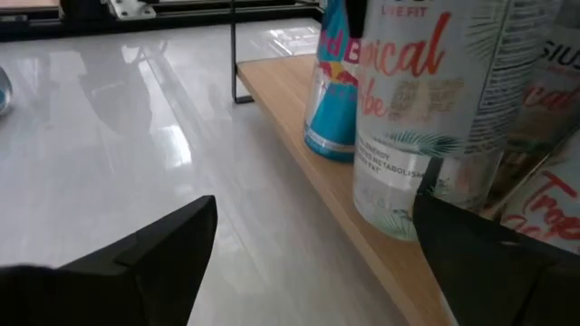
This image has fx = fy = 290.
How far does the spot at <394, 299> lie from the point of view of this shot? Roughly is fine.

Approximately 150 mm.

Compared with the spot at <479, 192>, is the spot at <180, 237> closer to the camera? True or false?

True.

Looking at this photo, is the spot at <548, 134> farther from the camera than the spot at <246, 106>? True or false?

False.

